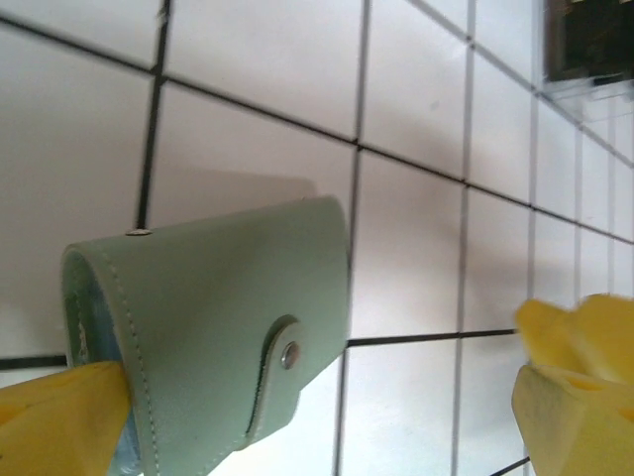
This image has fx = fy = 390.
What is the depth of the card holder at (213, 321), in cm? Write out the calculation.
Real size ≈ 7.1 cm
Edge pixels: (193, 222), (237, 450)
Size in pixels = √((237 − 193)² + (450 − 222)²) = 232 px
Depth = focal length × real size / size in pixels = 390 × 7.1 / 232 = 11.9 cm
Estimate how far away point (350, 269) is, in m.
0.197
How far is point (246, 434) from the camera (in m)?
0.123
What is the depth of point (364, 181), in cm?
20.4
